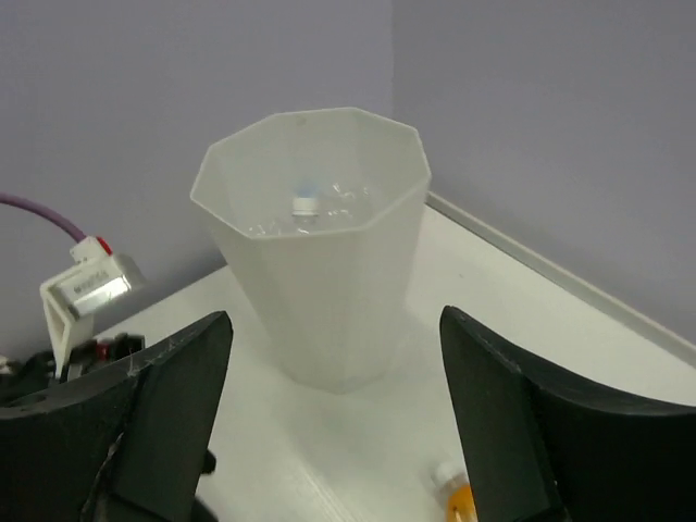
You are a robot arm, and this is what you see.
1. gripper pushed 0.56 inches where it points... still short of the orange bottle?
Yes.
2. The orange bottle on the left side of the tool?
No.
